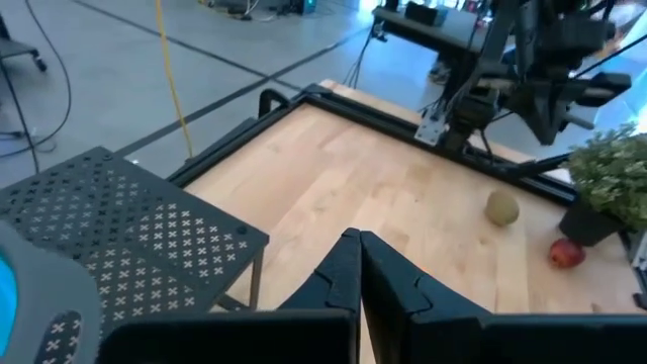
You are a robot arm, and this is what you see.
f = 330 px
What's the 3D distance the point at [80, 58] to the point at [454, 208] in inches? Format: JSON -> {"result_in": 122}
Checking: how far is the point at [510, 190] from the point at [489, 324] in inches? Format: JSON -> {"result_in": 30}
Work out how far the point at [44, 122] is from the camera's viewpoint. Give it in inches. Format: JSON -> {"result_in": 74}
